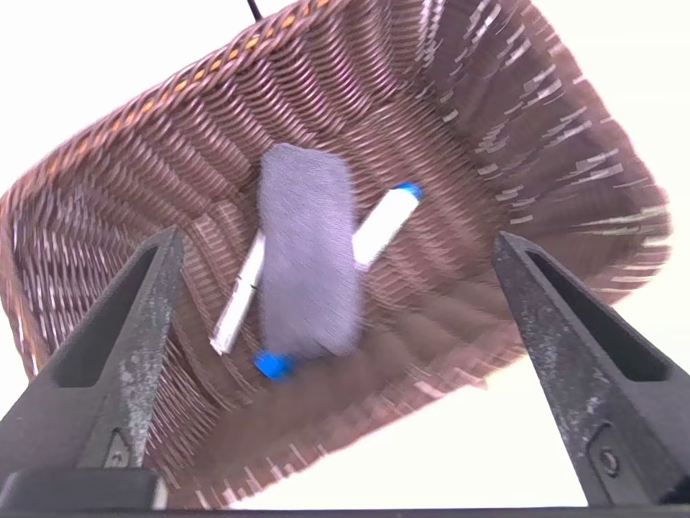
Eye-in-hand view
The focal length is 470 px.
How long is the grey cloth physically in mm?
133
How far does the grey cloth lie from the point of view of this shot in mm?
289
How wide does the grey cloth measure in mm?
56
What's the distance from my viewpoint to the blue cap at pixel (274, 365) in mm?
296
What depth would a depth sensor at the camera report for the dark basket in mm?
299
